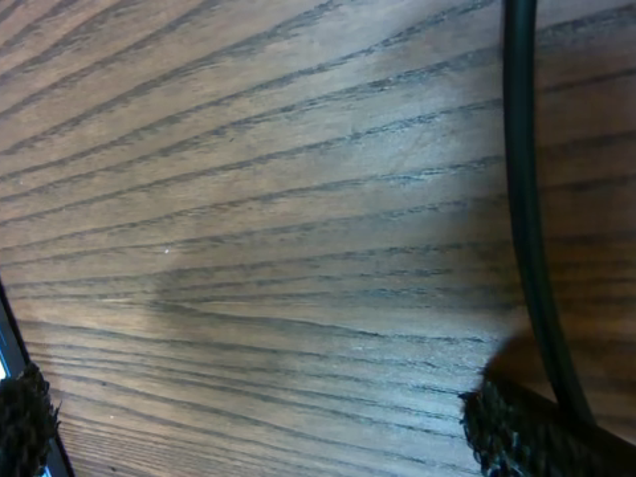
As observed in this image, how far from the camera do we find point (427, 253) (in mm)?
97

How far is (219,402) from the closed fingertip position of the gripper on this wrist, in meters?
0.046

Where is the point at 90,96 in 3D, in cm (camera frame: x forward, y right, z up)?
(11.2, -6.2, 3.9)

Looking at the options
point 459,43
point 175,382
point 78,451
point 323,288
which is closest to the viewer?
point 459,43

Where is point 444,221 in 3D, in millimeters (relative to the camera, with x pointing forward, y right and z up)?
(94, 26, 4)

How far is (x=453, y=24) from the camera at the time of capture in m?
0.082

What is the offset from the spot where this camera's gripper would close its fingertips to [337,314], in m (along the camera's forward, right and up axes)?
(0.015, 0.015, 0.015)

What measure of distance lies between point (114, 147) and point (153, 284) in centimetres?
4.1

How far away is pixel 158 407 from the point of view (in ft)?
0.466

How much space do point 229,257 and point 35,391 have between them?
5.3 centimetres

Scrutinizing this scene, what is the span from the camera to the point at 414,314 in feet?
0.337

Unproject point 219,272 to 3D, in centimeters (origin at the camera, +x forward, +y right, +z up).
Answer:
(11.6, -2.7, -0.9)

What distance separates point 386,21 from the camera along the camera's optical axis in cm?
8.5

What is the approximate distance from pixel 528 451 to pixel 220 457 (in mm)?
97

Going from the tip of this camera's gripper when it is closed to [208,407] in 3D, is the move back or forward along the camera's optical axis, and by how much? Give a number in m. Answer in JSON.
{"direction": "forward", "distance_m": 0.040}

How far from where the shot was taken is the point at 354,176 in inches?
3.81

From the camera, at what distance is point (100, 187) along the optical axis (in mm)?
120

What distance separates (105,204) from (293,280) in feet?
0.202

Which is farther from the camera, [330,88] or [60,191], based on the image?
[60,191]

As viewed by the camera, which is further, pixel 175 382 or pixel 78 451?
pixel 78 451

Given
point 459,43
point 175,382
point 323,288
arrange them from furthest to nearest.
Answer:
point 175,382 > point 323,288 > point 459,43

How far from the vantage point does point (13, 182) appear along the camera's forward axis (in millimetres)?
131

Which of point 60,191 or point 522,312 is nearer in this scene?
point 522,312

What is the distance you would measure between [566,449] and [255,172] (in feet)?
0.264

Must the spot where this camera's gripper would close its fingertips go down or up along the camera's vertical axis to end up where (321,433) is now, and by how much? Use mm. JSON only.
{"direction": "down", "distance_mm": 21}

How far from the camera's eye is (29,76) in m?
0.116
